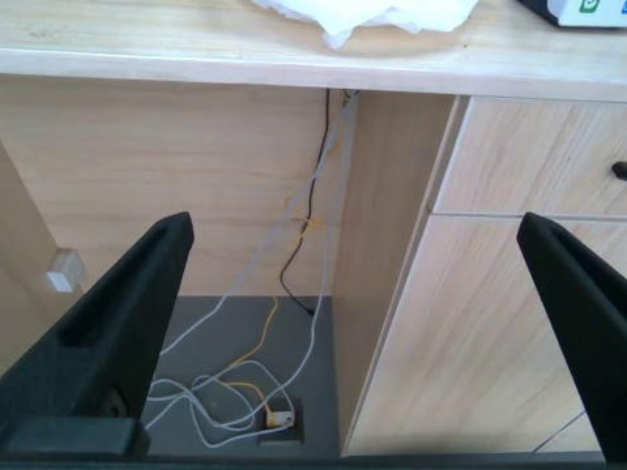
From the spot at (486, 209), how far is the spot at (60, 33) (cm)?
40.1
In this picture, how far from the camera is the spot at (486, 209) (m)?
0.431
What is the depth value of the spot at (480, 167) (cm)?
39.4
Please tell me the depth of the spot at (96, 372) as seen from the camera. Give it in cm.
7.7
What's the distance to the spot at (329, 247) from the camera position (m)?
1.159
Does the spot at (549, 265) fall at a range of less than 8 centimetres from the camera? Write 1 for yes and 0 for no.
0
